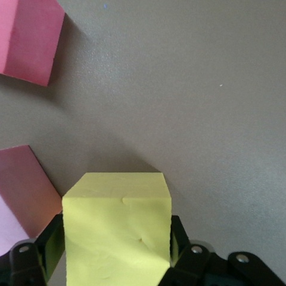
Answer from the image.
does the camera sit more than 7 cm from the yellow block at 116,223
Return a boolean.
true
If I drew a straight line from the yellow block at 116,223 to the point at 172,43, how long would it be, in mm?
136
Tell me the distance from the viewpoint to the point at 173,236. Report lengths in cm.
13.2
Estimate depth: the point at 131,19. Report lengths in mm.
176
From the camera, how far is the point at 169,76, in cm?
18.0
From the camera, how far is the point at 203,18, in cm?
17.6
